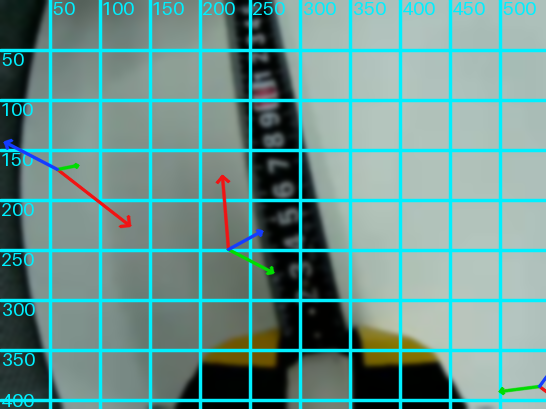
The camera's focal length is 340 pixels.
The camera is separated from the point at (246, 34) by 14 cm.
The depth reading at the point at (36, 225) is 17 cm.
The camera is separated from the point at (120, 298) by 15 cm.
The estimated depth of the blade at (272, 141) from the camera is 13 cm.
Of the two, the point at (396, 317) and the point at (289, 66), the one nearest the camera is the point at (396, 317).
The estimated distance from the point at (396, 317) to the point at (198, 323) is 8 cm.
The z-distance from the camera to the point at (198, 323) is 14 cm.
